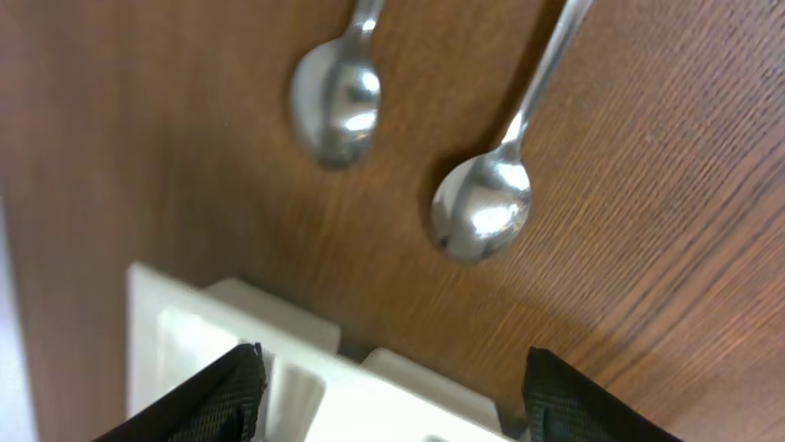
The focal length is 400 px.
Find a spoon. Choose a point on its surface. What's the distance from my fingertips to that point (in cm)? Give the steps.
Where the fingertips would meet: at (388, 365), depth ≈ 9.5 cm
Spoon: at (336, 87), depth ≈ 18.0 cm
Forward = object depth − fingertip depth = 18.0 − 9.5 = 8.5 cm
Right of the fingertips ≈ -2.3 cm
Down from the fingertips ≈ -9.4 cm
Total distance = √(forward² + right² + down²) = √(8.5² + (-2.3)² + (-9.4)²) = 12.9 cm
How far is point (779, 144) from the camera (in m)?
0.15
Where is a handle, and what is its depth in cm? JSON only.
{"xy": [521, 118], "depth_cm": 16.9}
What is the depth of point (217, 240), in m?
0.24
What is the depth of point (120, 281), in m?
0.29
